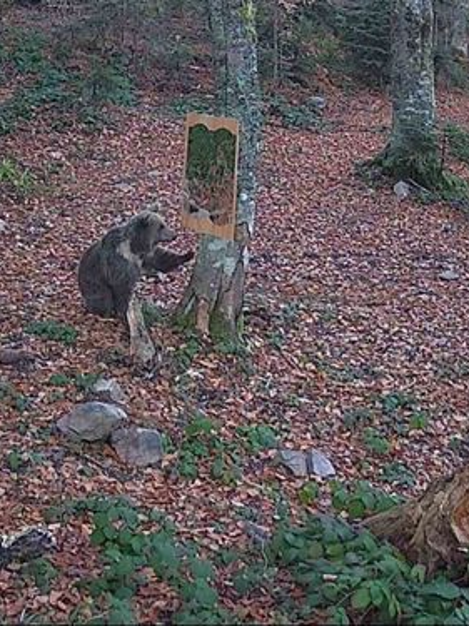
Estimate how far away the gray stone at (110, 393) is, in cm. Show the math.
Endpoints: (90, 388), (126, 396)
Real size ≈ 23.5 cm
Apparent size = √((126 - 90)² + (396 - 388)²) = 37 px
Focal length ≈ 910 px
Distance = focal length · real size / apparent size = 910 · 23.5 / 37 = 578.0 cm
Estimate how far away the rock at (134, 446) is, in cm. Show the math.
Endpoints: (111, 445), (164, 445)
Real size ≈ 30.0 cm
Apparent size = 164 - 111 = 53 px
Distance = focal length · real size / apparent size = 910 · 30.0 / 53 = 515.1 cm
